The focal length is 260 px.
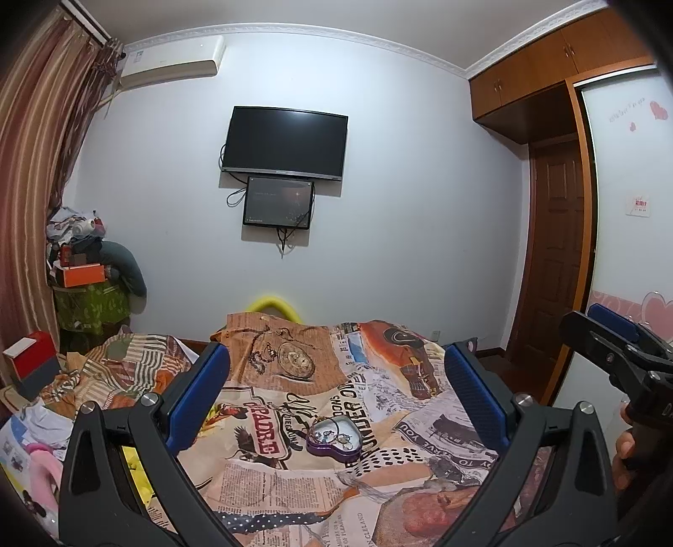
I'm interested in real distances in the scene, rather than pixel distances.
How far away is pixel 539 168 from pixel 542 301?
115.8cm

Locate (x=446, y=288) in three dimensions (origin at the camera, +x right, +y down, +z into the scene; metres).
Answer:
(0.813, 0.127, 1.815)

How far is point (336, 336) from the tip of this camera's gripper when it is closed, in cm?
89.1

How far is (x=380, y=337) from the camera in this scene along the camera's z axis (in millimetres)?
957

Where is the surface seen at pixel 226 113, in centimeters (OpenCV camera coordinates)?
(-71.3, -101.7, 133.1)

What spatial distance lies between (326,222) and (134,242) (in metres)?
1.312

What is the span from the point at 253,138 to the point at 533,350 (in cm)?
258.3

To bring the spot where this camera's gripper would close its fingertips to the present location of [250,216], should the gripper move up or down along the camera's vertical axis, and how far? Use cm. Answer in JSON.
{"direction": "up", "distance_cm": 34.8}

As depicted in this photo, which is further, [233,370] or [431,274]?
[431,274]

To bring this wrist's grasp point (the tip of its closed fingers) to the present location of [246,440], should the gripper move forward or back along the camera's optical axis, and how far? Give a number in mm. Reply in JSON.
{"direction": "forward", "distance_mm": 233}

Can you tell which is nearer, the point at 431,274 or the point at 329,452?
the point at 329,452

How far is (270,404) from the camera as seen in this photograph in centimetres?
57.9

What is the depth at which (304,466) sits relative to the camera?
34.3 cm

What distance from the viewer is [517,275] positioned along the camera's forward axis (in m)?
1.917

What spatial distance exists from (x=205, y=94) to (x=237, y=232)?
3.320ft

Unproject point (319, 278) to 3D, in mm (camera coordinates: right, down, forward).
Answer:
(-110, 48, 1619)

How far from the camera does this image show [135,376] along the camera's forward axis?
69.2cm

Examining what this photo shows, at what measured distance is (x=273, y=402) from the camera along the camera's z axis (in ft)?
1.939

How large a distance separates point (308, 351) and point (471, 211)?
1633mm

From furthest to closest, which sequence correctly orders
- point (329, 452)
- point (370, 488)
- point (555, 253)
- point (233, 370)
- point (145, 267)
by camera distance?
point (555, 253), point (145, 267), point (233, 370), point (329, 452), point (370, 488)

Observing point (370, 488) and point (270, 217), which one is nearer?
point (370, 488)

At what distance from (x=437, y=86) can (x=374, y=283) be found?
5.403 feet

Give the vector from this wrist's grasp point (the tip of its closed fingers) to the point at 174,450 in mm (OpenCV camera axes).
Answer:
(-54, 25, -73)

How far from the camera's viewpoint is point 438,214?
1711 mm

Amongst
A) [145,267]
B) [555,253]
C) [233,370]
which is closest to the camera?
[233,370]

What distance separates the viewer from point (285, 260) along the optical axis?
61.41 inches

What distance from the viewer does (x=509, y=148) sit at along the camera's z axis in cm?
176.8
